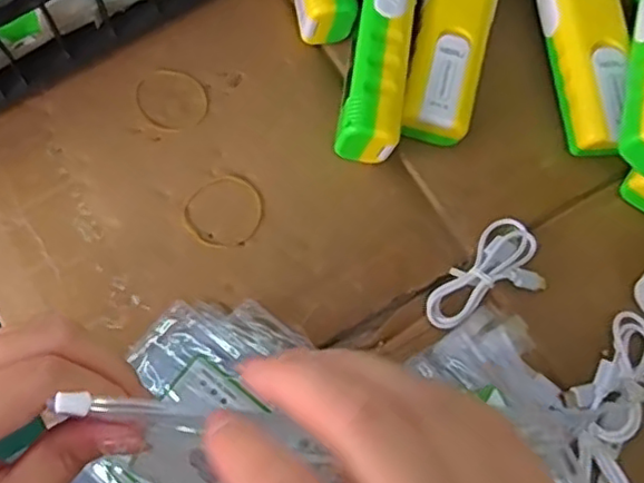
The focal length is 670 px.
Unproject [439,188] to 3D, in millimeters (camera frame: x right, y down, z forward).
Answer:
(68, -33, 418)

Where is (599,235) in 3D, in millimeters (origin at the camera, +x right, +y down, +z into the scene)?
(161, -5, 427)

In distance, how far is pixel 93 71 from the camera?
40.5cm

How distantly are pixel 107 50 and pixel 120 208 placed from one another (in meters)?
0.106

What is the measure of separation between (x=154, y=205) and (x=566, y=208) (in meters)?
0.249

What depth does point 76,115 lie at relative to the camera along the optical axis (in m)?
0.400

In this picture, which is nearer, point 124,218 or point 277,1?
point 124,218

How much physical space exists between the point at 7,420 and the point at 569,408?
293 millimetres

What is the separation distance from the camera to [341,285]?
394 millimetres

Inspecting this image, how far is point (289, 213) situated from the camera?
1.312 ft

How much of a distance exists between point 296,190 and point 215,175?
5.0 cm

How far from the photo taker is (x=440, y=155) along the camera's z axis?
42.8 cm

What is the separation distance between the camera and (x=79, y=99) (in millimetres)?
402

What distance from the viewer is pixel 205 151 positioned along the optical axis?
0.402 m

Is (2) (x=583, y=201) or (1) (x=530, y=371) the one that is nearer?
(1) (x=530, y=371)

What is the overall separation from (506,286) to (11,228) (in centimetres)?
29.3

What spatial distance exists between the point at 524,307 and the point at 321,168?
13.9 centimetres

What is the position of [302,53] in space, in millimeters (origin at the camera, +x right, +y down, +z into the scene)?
(-14, -125, 437)

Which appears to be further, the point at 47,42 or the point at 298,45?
the point at 298,45

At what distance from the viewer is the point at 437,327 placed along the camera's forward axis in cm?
39.2

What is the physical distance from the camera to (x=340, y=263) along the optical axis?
39.7cm
